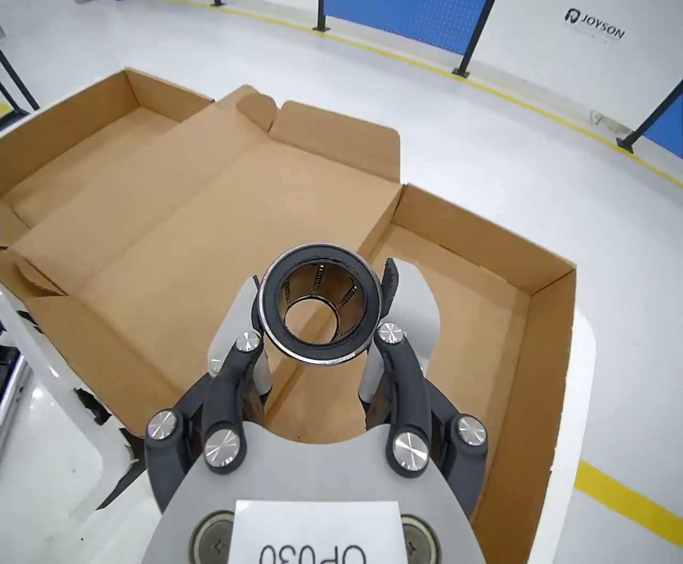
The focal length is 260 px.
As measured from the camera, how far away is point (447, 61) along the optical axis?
2000mm

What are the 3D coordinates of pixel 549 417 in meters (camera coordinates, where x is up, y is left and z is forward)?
(-0.113, -0.190, 0.200)

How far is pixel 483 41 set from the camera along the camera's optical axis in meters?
1.787

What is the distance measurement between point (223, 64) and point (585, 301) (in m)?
2.768

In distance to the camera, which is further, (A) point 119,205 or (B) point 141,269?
(A) point 119,205

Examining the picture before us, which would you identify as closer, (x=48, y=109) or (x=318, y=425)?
(x=318, y=425)

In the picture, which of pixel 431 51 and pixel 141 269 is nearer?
pixel 141 269

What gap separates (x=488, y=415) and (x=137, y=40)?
3.435 meters

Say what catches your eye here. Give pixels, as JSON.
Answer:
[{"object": "metal cylindrical bearing", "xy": [320, 310]}]

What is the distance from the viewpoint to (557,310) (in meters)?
0.258

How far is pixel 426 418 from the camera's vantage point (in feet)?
0.218

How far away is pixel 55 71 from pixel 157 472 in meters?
3.301

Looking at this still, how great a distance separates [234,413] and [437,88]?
98.65 inches

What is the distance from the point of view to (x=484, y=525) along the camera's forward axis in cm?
19.3

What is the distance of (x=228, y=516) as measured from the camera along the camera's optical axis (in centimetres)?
5.1

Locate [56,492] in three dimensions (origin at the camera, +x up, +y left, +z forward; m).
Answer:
(-0.177, 0.222, 0.201)

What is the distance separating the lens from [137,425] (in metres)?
0.154

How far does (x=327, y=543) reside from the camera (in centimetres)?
4.7
